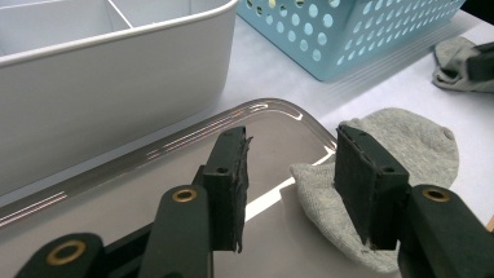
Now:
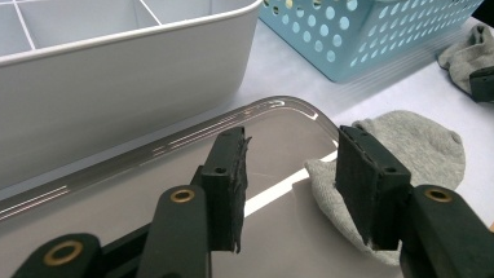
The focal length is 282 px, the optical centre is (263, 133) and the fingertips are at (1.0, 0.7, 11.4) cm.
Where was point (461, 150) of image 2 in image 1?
[453, 146]
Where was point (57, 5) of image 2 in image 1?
[23, 12]
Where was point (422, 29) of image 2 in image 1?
[410, 23]
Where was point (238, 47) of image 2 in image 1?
[216, 49]
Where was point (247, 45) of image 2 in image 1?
[227, 47]
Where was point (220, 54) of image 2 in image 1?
[197, 57]
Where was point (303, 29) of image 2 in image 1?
[287, 28]
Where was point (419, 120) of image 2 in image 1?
[410, 117]
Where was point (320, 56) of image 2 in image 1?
[305, 55]
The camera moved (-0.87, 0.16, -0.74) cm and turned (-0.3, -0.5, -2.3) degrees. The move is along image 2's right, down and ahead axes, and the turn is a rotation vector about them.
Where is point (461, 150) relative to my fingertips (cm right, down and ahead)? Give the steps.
Same point in image 1: (453, 146)
Lens distortion: small
Without the rotation = (453, 146) rotated by (0.3, 0.5, 2.3) degrees = (456, 152)
Shift in x = 456 - 461 = -5 px, too small to triangulate
Depth by eye ≈ 21.7 cm
Right of the camera ≈ 15.4 cm
Down from the camera ≈ 1.3 cm
Offset = (right, down, depth) - fingertips = (15.4, 1.3, 21.7) - (1.0, 0.7, 11.4) = (14.4, 0.6, 10.3) cm
Is that point where the fingertips would close? no
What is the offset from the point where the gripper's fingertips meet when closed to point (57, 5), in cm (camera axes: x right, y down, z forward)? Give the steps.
Same point in image 1: (23, 12)
Lens distortion: small
Without the rotation = (23, 12) rotated by (0.3, 0.5, 2.3) degrees = (32, 2)
Shift in x = 32 - 57 = -25 px
Pixels from centre = 32 - 263 = -231 px
Depth = (focal length × move right - pixels from centre × move ahead) / shift = (282 × (-0.87) - (-231) × (-0.74)) / (-25) = (-245.34 - 170.94) / (-25) = -416.28 / (-25) = 16.7 cm
Right of the camera ≈ -12.4 cm
Down from the camera ≈ -7.6 cm
Offset = (right, down, depth) - fingertips = (-12.4, -7.6, 16.7) - (1.0, 0.7, 11.4) = (-13.4, -8.3, 5.3) cm
Is that point where the fingertips would close? no
